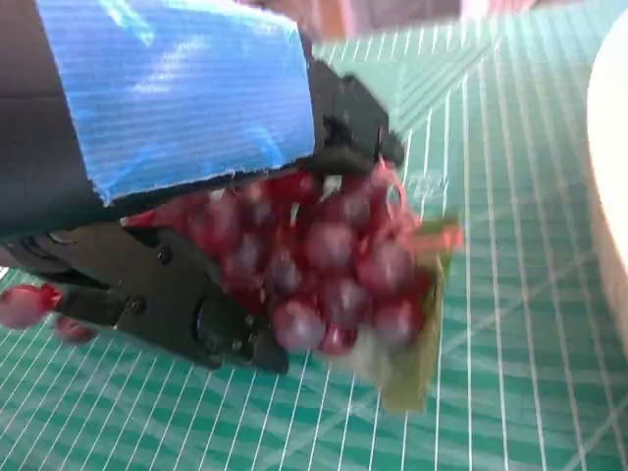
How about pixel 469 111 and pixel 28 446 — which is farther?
pixel 469 111

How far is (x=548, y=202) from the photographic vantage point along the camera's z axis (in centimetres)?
16.2

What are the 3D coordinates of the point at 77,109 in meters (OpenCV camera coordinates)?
(-0.030, -0.017, 0.049)

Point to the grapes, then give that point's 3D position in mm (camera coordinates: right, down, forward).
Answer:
(333,264), at (6, 8, 119)

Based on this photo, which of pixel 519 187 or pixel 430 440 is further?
pixel 519 187

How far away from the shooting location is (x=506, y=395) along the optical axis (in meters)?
0.117

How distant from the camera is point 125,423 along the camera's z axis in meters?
0.142

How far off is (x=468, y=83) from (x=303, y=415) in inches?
8.39

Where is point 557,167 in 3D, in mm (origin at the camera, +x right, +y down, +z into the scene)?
(111, -32, 173)

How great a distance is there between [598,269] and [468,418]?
73 mm

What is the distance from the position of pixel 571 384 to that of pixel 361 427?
65 mm

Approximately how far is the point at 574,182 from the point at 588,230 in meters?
0.028

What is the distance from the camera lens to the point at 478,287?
14.3cm

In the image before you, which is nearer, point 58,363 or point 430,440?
point 430,440

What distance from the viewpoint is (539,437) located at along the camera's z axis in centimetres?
10.8

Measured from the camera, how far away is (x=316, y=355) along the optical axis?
0.141 metres

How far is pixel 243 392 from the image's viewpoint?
0.455ft

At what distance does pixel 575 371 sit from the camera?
0.117 meters
